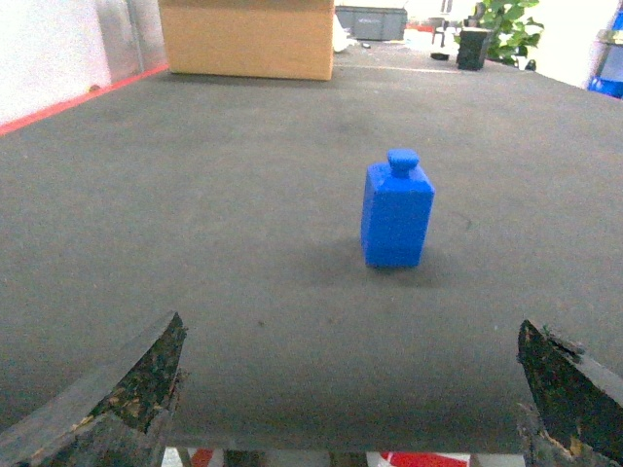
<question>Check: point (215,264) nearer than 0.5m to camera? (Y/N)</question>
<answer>Y.</answer>
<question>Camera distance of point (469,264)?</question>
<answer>0.337m.</answer>
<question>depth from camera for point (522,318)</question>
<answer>0.283m.</answer>
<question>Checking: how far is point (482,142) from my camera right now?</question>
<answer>0.660m.</answer>
